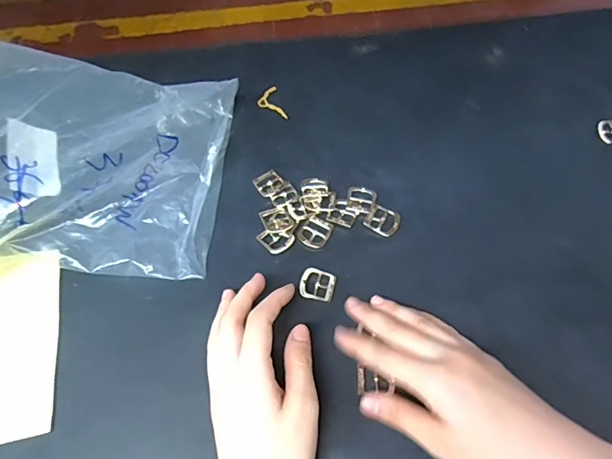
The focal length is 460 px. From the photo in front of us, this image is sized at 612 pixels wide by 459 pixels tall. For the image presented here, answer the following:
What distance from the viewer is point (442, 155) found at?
423 millimetres

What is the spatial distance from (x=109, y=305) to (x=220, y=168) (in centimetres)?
15.4

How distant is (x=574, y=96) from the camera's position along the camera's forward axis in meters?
0.444

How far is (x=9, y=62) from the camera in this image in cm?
32.0

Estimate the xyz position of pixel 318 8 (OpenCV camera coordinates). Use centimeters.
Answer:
(4.5, -82.4, 169.5)

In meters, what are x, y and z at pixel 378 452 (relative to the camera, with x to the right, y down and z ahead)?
(0.049, 0.152, 0.310)

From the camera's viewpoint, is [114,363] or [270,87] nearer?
[114,363]

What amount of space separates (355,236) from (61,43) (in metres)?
1.657

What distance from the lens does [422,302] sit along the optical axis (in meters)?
0.356

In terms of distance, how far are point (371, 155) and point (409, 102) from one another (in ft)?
0.258

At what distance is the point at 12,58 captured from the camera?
0.323 m

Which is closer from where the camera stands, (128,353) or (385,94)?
(128,353)

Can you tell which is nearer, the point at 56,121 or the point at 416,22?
the point at 56,121

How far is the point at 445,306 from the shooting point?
35.5 cm

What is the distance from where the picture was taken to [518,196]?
1.288 ft

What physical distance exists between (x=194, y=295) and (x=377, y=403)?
0.163 meters

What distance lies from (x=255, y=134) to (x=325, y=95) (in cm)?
8.4

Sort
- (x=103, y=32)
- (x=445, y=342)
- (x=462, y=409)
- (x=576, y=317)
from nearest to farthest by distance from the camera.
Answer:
(x=462, y=409), (x=445, y=342), (x=576, y=317), (x=103, y=32)

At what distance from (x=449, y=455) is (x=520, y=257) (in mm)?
167

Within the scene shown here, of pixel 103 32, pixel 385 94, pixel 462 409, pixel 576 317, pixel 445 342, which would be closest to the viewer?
pixel 462 409

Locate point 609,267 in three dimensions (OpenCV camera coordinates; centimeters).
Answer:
(23.9, 3.0, 35.9)

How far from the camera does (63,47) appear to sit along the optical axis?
5.186ft

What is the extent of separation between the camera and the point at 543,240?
0.372 metres
